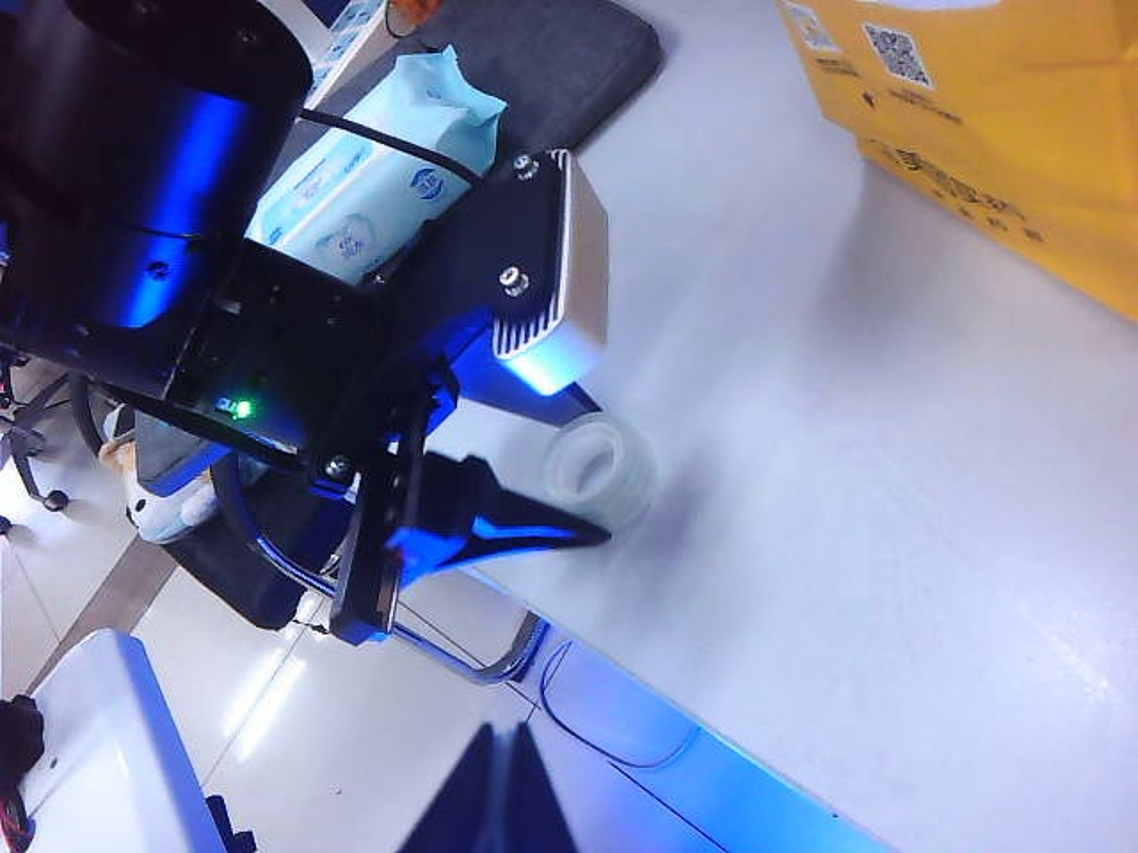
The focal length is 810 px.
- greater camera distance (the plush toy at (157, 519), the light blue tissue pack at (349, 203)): the plush toy
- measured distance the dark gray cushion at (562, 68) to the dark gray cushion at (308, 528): 69.0 centimetres
